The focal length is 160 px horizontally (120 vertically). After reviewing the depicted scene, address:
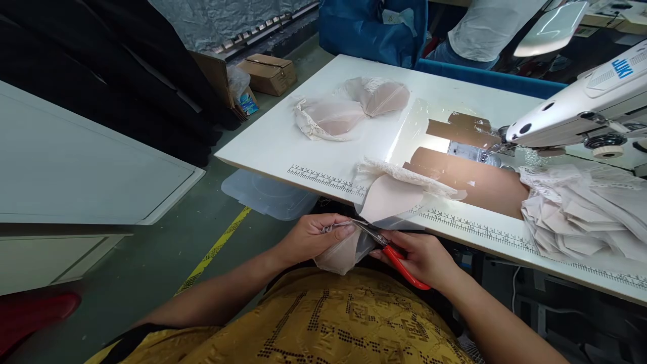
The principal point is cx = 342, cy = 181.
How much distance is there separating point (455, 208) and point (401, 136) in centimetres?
19.9

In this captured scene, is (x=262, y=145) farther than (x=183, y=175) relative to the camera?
No

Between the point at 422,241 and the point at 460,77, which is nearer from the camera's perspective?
the point at 422,241

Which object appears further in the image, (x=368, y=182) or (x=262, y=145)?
(x=262, y=145)

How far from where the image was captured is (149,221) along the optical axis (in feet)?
3.147

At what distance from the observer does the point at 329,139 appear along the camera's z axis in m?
0.303

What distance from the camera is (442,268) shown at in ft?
0.644

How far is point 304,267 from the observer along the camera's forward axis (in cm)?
31.7

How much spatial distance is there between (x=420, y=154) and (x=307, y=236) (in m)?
0.270

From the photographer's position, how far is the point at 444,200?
258mm

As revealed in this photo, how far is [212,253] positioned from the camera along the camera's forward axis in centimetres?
90.0

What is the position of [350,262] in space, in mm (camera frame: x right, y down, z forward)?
(11, 149, 220)

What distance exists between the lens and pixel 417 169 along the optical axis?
0.285 metres

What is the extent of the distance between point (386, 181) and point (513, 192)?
0.227 metres

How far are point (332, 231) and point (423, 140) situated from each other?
28.3 centimetres

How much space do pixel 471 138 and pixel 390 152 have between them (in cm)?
18.6

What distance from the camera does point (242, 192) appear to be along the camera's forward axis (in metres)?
0.720

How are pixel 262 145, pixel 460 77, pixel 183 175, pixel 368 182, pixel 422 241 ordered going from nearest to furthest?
pixel 422 241 → pixel 368 182 → pixel 262 145 → pixel 460 77 → pixel 183 175

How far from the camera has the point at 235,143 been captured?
0.292m

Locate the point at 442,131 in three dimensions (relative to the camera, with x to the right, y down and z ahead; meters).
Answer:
(0.210, -0.136, 0.335)

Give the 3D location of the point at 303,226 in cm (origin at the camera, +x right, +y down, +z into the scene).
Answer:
(-5.2, 8.1, 21.1)

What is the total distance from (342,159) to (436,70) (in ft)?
1.774

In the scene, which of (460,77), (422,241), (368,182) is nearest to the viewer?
(422,241)
